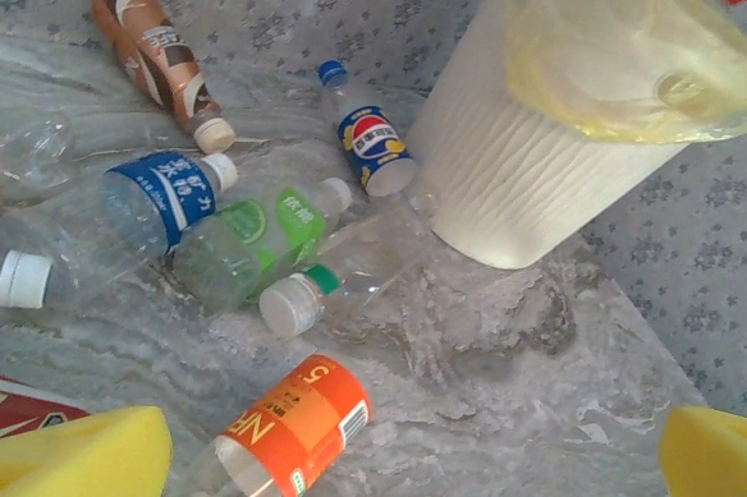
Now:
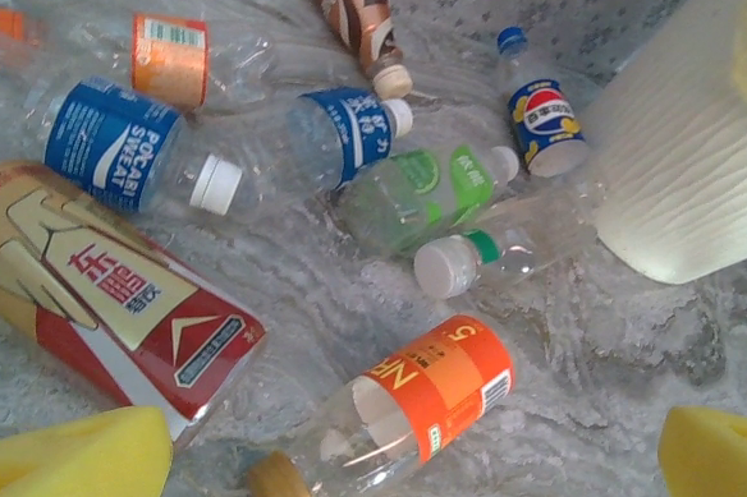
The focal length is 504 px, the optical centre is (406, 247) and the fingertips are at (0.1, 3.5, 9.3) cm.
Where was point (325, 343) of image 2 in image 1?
[179, 408]
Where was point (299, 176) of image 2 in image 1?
[126, 248]
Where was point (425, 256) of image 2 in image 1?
[268, 300]
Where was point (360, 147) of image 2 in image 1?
[180, 210]
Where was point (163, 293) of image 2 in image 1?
out of view
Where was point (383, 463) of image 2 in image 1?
out of view
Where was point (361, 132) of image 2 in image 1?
[178, 195]
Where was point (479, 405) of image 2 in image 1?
[339, 440]
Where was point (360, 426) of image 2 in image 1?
[227, 480]
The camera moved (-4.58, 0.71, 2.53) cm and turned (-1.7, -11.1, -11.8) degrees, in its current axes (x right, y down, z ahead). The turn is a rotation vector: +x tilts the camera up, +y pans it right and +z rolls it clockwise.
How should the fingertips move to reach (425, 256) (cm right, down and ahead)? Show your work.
In image 1: (268, 300)
Lens distortion: small
With the camera's turn undone = (268, 300) rotated by (1.7, 11.1, 11.8) degrees = (362, 265)
Shift in x = 362 - 425 = -63 px
Pixels from centre = 362 - 406 = -44 px
Depth = (focal length · move right - pixels from centre · move ahead) / shift = (504 · (-4.58) - (-44) · 2.53) / (-63) = (-2308.32 - (-111.32)) / (-63) = -2197 / (-63) = 34.9 cm
Right of the camera = (x - centre x) · depth / focal length = (425 - 406) · 34.9 / 504 = 1.3 cm
Down from the camera = (y - centre y) · depth / focal length = (256 - 247) · 34.9 / 504 = 0.6 cm
From the fingertips = (right, down, depth) - fingertips = (1.3, 0.6, 34.9) - (0.1, 3.5, 9.3) = (1.2, -2.9, 25.6) cm
Between the fingers? no
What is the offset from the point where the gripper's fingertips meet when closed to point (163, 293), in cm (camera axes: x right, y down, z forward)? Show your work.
In image 1: out of view, so can't triangulate
Depth ≈ 21.5 cm
Right of the camera = (x - centre x) · depth / focal length = (163 - 406) · 21.5 / 504 = -10.4 cm
Down from the camera = (y - centre y) · depth / focal length = (293 - 247) · 21.5 / 504 = 2.0 cm
From the fingertips = (right, down, depth) - fingertips = (-10.4, 2.0, 21.5) - (0.1, 3.5, 9.3) = (-10.5, -1.5, 12.2) cm
Between the fingers? no
